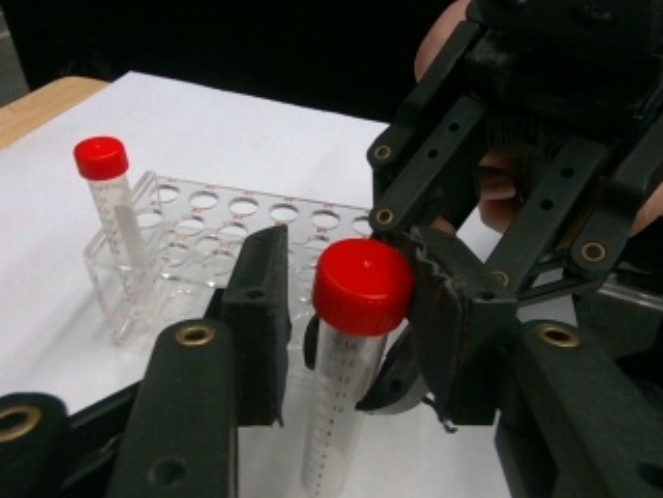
camera depth of pixel (492, 434) (mm): 247
pixel (264, 202) z-depth (mm): 265
depth of pixel (450, 177) (mm): 144
est. distance pixel (386, 277) to pixel (492, 434) (mm): 192
measured depth of pixel (386, 277) (mm): 97
